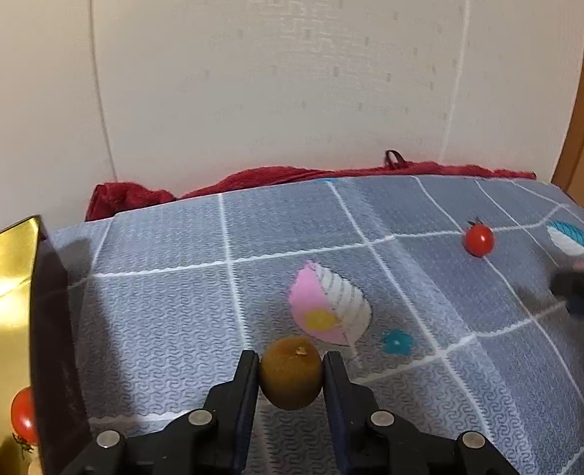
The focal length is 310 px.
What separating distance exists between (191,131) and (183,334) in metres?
0.200

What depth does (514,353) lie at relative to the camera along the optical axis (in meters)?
0.145

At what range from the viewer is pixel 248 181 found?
301 mm

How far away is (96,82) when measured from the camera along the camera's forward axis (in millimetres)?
213

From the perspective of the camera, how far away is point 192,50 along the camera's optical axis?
229mm

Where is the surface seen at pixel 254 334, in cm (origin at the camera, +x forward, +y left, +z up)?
(16.1, 2.1, -5.3)

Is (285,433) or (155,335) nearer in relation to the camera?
(285,433)

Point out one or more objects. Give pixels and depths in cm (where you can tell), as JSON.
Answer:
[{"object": "small red cherry tomato", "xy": [479, 239], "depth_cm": 21.7}, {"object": "pale wall", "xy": [267, 56], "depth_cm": 25.1}, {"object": "grey checked cloth", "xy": [441, 429]}, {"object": "brown kiwi", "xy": [292, 372], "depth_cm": 10.2}, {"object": "red towel", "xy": [242, 183], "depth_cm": 29.8}]

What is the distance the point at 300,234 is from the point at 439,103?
0.845ft

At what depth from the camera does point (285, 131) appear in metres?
0.301

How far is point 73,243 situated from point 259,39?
0.813 feet

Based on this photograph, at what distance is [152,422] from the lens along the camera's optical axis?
114 millimetres

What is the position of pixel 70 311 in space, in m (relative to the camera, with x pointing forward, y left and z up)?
(0.162, 0.150, -0.045)

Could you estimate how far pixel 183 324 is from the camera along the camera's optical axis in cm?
16.3

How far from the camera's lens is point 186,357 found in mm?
146

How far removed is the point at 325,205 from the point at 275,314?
12.6 cm

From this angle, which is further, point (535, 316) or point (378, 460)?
point (535, 316)
